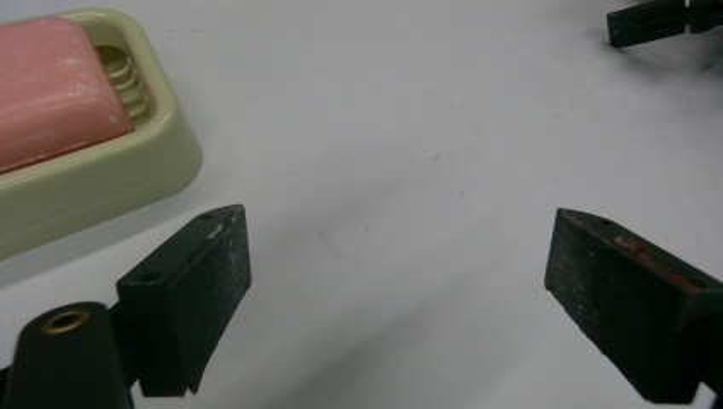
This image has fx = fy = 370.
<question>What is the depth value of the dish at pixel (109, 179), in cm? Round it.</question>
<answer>roughly 13cm</answer>
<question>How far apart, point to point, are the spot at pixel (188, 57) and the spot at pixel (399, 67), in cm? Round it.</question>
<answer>roughly 12cm</answer>
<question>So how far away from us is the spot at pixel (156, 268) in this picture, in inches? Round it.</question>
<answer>roughly 3in</answer>
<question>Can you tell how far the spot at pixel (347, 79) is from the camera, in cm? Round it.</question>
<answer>roughly 21cm</answer>
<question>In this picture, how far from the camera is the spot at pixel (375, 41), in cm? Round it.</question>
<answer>roughly 23cm</answer>
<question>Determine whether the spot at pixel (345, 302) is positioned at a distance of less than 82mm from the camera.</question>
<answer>no</answer>
